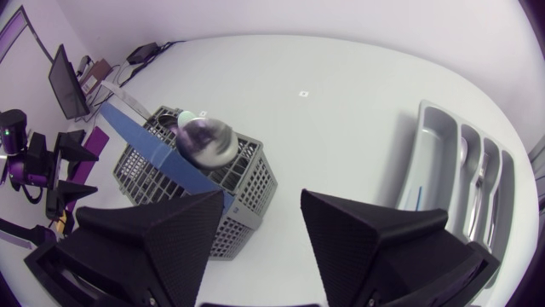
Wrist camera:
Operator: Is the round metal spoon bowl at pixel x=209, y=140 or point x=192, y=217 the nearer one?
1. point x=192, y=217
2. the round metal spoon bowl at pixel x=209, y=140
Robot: 1. point x=192, y=217
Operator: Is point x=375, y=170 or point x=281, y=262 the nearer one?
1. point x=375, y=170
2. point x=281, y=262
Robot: 2. point x=281, y=262
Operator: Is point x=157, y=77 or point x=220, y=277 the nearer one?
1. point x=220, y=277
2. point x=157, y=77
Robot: 1. point x=220, y=277
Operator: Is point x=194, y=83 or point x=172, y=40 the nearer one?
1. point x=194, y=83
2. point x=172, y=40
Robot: 1. point x=194, y=83
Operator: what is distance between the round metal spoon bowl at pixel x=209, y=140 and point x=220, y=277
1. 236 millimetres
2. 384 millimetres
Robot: 1. 236 millimetres
